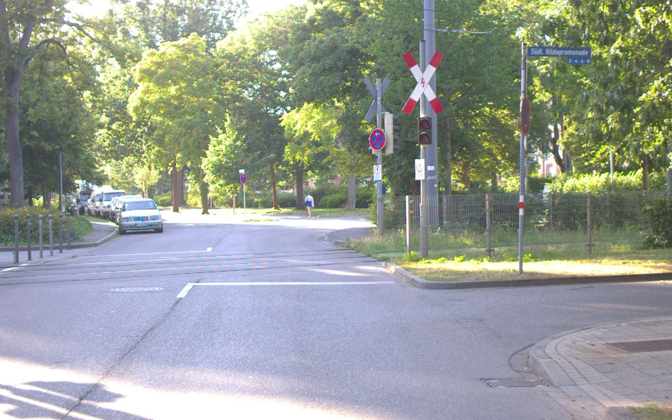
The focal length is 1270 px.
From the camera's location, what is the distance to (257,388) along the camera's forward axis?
1016 cm

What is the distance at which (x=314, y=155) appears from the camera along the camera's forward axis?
78.7 m

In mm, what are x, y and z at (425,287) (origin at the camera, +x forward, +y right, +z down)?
(19352, 1375, 1179)

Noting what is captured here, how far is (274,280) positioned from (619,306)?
734 cm

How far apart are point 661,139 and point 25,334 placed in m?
14.9

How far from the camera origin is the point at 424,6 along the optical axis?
124 ft

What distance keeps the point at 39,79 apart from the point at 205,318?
134 ft

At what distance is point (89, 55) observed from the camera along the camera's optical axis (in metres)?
47.8

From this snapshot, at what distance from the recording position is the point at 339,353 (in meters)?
12.3

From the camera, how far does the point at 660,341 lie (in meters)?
12.0

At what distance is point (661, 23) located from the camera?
2160cm

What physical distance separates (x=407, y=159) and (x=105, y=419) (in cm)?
3300

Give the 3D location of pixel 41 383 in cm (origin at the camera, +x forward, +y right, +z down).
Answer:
(1055, -246, 144)

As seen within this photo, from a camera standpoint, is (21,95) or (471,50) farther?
(21,95)

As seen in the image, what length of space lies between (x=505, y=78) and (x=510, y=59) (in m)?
3.59

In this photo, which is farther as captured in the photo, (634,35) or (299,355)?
(634,35)

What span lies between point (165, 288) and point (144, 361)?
782 cm

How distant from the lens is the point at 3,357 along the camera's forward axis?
12.2 meters

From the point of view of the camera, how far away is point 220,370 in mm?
11219

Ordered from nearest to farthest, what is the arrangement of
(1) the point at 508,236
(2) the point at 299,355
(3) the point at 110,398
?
(3) the point at 110,398, (2) the point at 299,355, (1) the point at 508,236

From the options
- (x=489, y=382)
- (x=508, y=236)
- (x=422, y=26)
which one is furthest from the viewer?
(x=422, y=26)

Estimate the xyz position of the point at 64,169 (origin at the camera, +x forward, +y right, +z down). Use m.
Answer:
(53.94, -11.59, -1.70)

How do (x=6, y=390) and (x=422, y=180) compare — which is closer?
(x=6, y=390)
